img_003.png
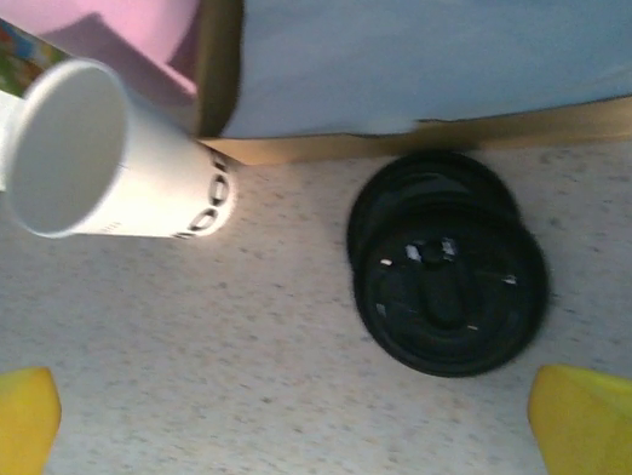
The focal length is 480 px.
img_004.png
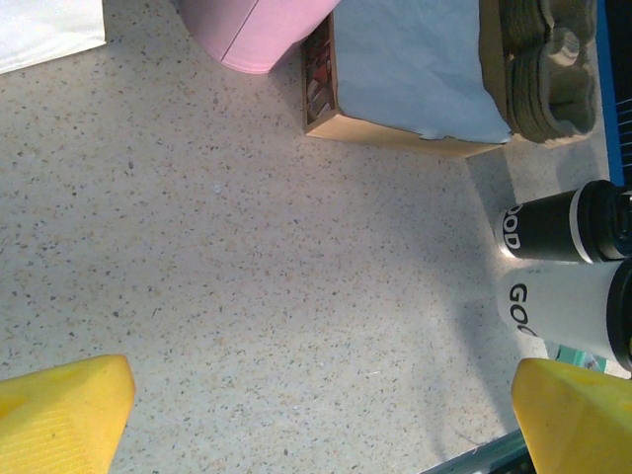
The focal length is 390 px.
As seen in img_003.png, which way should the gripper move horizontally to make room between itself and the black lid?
left
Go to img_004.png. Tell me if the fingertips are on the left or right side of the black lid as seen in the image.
left
